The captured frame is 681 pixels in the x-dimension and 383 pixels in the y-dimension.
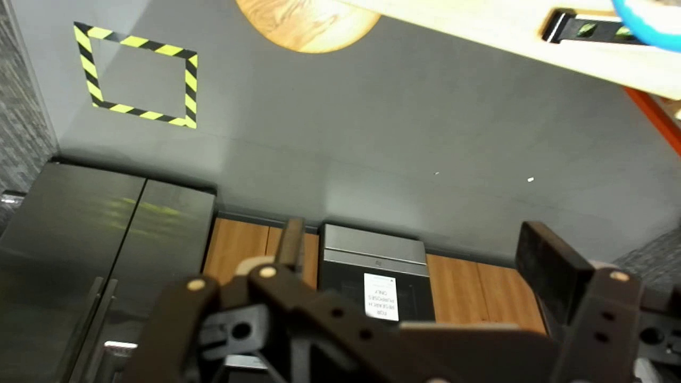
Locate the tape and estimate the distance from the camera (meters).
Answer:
(191,88), 1.847 meters

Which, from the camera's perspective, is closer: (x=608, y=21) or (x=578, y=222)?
(x=608, y=21)

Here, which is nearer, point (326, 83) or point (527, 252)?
point (527, 252)

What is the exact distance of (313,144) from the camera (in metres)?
2.11

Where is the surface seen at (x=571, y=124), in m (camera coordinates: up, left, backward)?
(0.340, -1.147, -1.947)

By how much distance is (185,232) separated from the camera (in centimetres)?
219.5

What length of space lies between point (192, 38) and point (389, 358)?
183.4 cm

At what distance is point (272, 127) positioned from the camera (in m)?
2.03

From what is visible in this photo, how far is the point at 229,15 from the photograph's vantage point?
157.3 cm

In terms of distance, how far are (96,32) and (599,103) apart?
2.26 meters

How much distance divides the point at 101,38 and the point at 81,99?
0.41 meters

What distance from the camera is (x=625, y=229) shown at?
2.67 metres

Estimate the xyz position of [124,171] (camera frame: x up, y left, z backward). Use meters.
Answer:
(0.123, 1.276, -2.300)

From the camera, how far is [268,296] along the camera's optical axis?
10.3cm

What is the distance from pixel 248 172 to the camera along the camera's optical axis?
7.544ft

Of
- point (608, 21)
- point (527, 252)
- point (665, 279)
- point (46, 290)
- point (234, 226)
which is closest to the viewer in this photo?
point (527, 252)

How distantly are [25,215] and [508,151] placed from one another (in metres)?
2.50

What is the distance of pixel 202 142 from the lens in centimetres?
211.4
